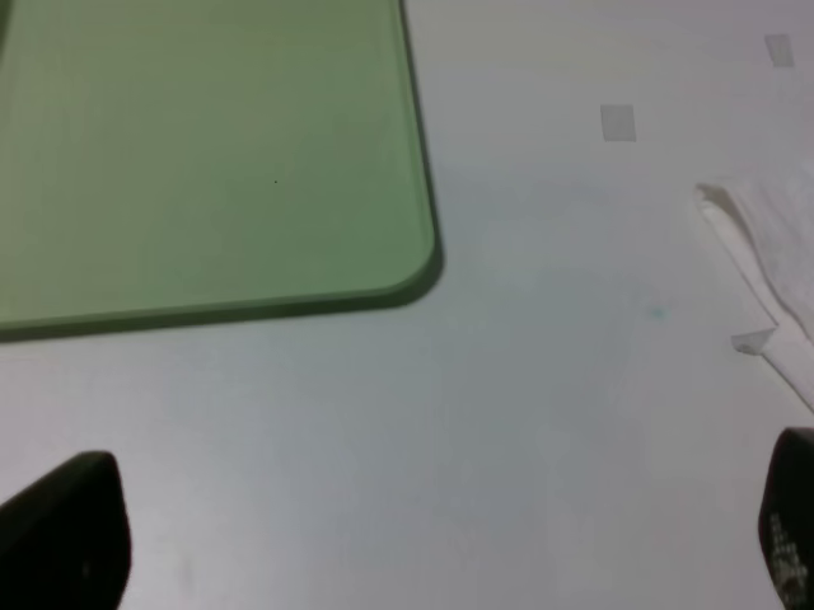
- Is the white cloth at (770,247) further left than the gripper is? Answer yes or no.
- no
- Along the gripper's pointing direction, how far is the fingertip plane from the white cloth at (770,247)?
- 0.297 m
